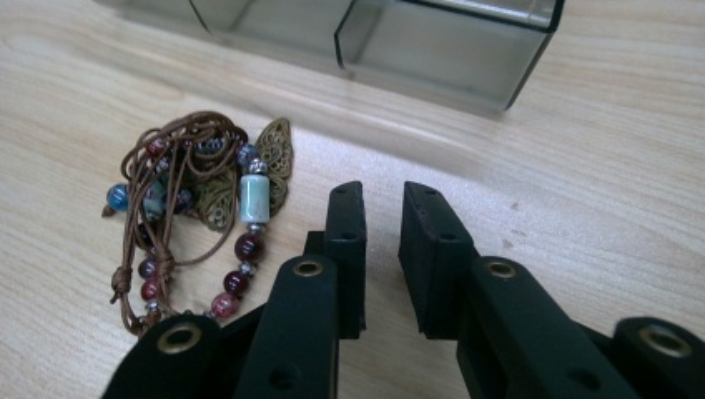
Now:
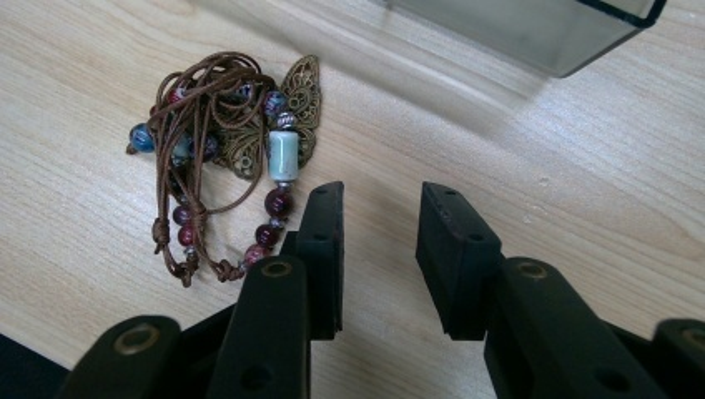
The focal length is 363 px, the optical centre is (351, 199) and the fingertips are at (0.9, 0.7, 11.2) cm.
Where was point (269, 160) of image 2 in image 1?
[240, 204]
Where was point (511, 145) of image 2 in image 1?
[479, 178]
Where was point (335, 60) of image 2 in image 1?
[304, 122]
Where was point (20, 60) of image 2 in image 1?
[20, 146]
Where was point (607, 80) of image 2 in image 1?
[550, 116]
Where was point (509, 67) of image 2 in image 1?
[460, 113]
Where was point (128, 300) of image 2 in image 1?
[72, 376]
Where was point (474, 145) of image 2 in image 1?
[444, 181]
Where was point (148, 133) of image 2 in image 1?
[125, 190]
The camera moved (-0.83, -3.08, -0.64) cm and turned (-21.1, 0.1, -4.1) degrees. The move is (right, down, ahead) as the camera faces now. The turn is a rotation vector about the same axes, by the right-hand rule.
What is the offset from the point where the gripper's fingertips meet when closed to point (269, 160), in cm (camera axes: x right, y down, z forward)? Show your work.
In image 1: (240, 204)
Lens distortion: small
With the camera's turn undone = (240, 204) rotated by (21.1, -0.1, 4.1) degrees = (236, 56)
Disparity in y = 56 - 160 = -104 px
Pixels from centre = 56 - 199 = -143 px
Depth = (focal length * move down - pixels from centre * move ahead) / disparity = (363 * (-3.08) - (-143) * (-0.64)) / (-104) = (-1118.04 - 91.52) / (-104) = -1209.56 / (-104) = 11.6 cm
Right of the camera = (x - centre x) * depth / focal length = (269 - 351) * 11.6 / 363 = -2.6 cm
Down from the camera = (y - centre y) * depth / focal length = (160 - 199) * 11.6 / 363 = -1.2 cm
Offset = (right, down, depth) - fingertips = (-2.6, -1.2, 11.6) - (0.9, 0.7, 11.2) = (-3.5, -1.9, 0.4) cm
Would closing now pinch that exact spot? maybe
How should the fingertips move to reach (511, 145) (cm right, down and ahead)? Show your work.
In image 1: (479, 178)
Lens distortion: small
With the camera's turn undone = (479, 178) rotated by (21.1, -0.1, 4.1) degrees = (496, 45)
Disparity in y = 45 - 145 = -100 px
Pixels from centre = 45 - 199 = -154 px
Depth = (focal length * move down - pixels from centre * move ahead) / disparity = (363 * (-3.08) - (-154) * (-0.64)) / (-100) = (-1118.04 - 98.56) / (-100) = -1216.6 / (-100) = 12.2 cm
Right of the camera = (x - centre x) * depth / focal length = (511 - 351) * 12.2 / 363 = 5.4 cm
Down from the camera = (y - centre y) * depth / focal length = (145 - 199) * 12.2 / 363 = -1.8 cm
Offset = (right, down, depth) - fingertips = (5.4, -1.8, 12.2) - (0.9, 0.7, 11.2) = (4.5, -2.5, 1.0) cm
Would closing now pinch that exact spot? no
